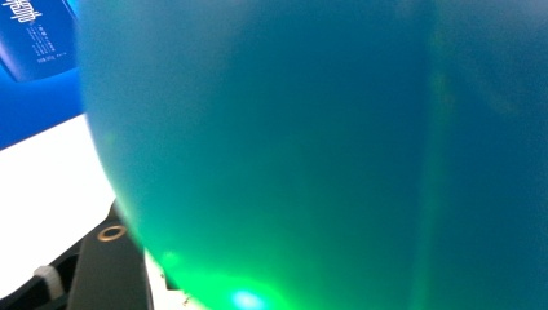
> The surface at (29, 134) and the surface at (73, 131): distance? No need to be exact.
about 4 centimetres
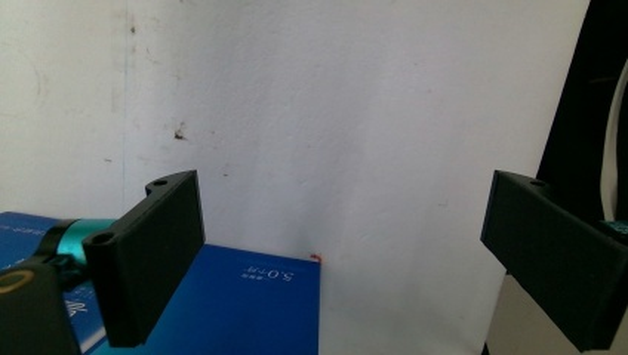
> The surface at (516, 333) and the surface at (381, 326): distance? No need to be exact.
about 11 centimetres
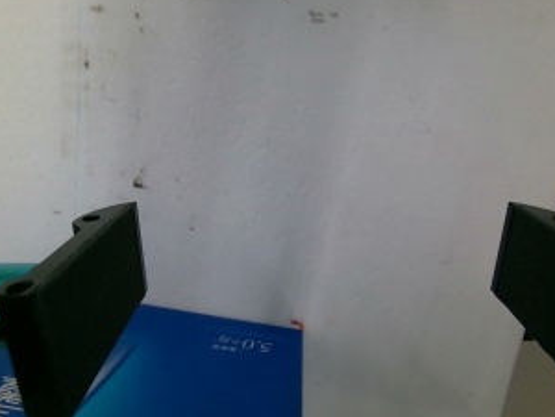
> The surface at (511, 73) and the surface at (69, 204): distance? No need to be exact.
about 28 centimetres
